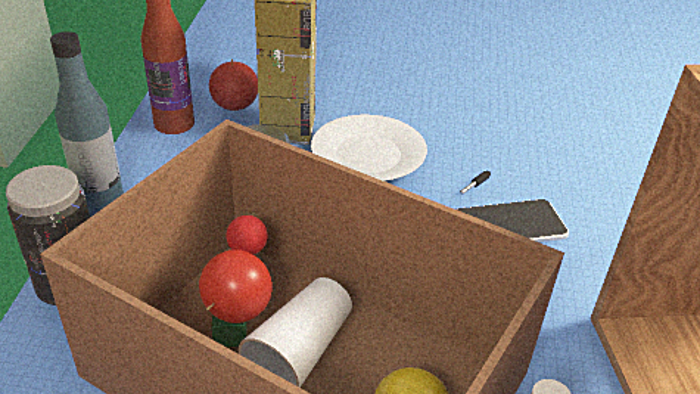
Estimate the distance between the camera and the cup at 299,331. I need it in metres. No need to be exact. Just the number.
0.72
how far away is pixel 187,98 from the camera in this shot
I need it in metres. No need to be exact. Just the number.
1.08
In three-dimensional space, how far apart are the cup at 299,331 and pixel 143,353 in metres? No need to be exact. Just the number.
0.15
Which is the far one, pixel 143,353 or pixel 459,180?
pixel 459,180
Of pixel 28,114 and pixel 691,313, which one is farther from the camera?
pixel 28,114
